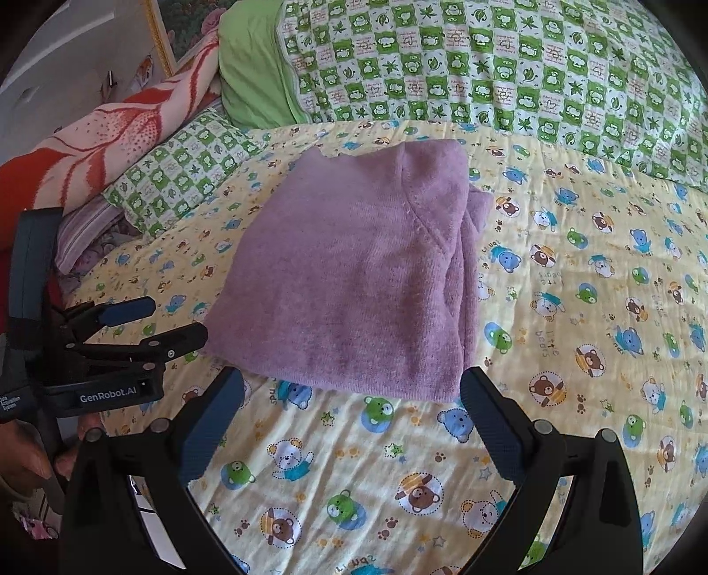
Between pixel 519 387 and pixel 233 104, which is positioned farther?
pixel 233 104

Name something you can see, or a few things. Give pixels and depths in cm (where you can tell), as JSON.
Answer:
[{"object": "garment", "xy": [354, 274], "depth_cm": 20.0}, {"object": "red-and-white blanket", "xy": [111, 137]}]

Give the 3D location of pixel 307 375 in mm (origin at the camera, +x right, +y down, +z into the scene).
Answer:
(-30, 58, 182)

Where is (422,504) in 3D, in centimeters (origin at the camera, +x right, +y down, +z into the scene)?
(4.6, 13.7, 13.2)

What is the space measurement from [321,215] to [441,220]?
0.361ft

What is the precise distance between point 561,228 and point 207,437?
361 mm

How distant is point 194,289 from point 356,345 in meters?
0.27

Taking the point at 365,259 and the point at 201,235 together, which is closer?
the point at 365,259

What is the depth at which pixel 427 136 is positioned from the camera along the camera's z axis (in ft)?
1.26

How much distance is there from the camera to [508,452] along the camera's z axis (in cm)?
6.4

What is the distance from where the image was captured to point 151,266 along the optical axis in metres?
0.41

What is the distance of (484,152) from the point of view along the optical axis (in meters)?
0.33

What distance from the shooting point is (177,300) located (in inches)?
12.54

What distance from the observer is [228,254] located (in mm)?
359

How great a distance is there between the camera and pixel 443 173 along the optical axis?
23.5cm

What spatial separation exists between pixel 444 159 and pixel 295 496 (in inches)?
12.53

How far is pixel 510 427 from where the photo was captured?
0.07 meters

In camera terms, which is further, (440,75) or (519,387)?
(440,75)
